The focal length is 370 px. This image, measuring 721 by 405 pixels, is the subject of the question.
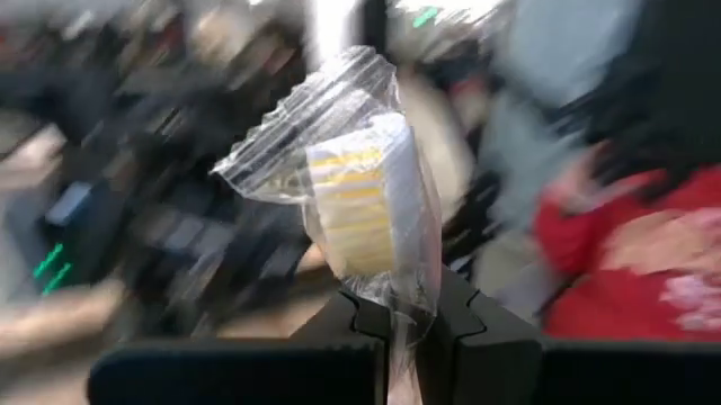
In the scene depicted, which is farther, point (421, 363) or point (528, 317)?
point (528, 317)

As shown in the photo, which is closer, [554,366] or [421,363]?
[554,366]

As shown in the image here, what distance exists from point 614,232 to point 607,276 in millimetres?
79

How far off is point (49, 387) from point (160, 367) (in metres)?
0.606

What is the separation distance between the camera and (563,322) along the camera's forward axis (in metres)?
0.677

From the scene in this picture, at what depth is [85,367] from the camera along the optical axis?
477 mm

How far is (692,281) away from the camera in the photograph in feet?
1.730

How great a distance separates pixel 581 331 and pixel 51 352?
2.714 ft

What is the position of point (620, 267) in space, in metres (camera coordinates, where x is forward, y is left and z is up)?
(0.610, -0.435, -0.104)

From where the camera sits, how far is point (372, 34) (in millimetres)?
496

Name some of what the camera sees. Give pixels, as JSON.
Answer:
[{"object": "clear-wrapped toothbrush", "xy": [354, 203]}, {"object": "clear wrapper", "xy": [395, 309]}]

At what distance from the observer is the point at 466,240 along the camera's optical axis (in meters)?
0.757

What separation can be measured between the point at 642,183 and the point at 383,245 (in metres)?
0.724

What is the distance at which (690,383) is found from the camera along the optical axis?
36 millimetres

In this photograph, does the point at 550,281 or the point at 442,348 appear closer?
the point at 442,348

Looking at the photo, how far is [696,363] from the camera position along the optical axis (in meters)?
0.035

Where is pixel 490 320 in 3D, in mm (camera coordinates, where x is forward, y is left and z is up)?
(64, -23, -20)

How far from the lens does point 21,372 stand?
0.466m
